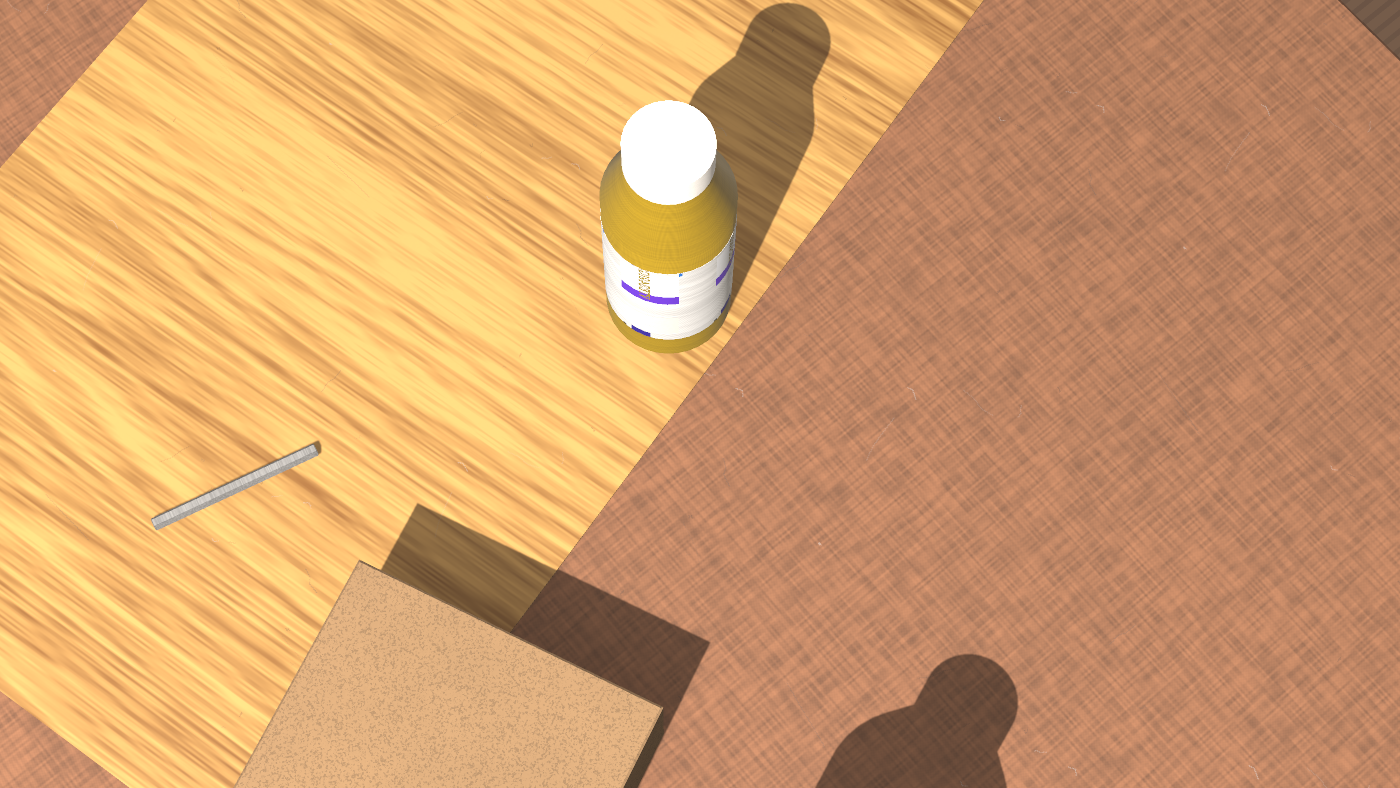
A string stretched from the bottle at (x=668, y=229) to point (x=526, y=456) would measure 4.9 in.
Between point (x=596, y=163) and the bottle at (x=668, y=229), the greater distance from the camera belongs to point (x=596, y=163).
The scene depth at point (x=1012, y=351) is 33.8 in.
The range from the camera to point (x=1327, y=256) is 34.3 in.
